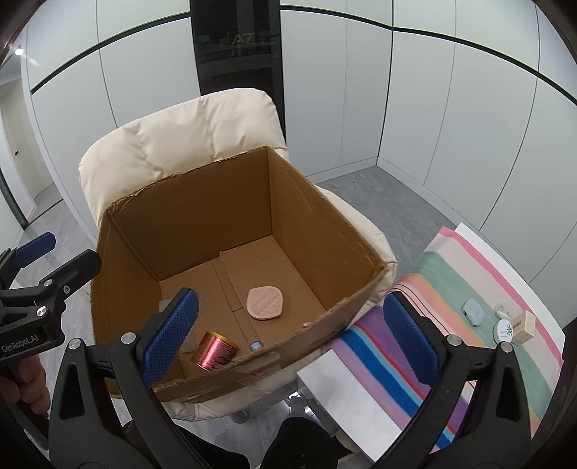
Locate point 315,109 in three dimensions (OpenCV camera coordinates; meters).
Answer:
(0.131, -0.602, 1.022)

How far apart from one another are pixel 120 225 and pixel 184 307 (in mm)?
297

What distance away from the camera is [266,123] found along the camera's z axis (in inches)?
18.90

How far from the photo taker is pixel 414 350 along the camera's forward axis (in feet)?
0.227

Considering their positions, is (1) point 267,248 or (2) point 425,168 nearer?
(1) point 267,248

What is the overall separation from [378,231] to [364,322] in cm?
15.6

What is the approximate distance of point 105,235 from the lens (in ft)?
0.771

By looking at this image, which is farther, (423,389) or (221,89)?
(221,89)

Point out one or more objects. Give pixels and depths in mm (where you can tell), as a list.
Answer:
- open cardboard box (306, 202): 307 mm
- white round tin (505, 331)
- small blue-capped bottle (254, 345)
- cream armchair (187, 133): 438 mm
- small wooden block (524, 325)
- striped cloth (469, 288): 329 mm

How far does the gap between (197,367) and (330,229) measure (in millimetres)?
309

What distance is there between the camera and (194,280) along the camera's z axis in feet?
1.352

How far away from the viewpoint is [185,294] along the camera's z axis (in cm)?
9.5

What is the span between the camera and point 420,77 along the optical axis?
34.25 inches

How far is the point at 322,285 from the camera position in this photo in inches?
14.10

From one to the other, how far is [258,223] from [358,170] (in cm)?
122.2

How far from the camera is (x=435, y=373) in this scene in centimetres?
5.2

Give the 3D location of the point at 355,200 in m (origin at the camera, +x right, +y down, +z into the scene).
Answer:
(0.385, -0.156, 1.247)
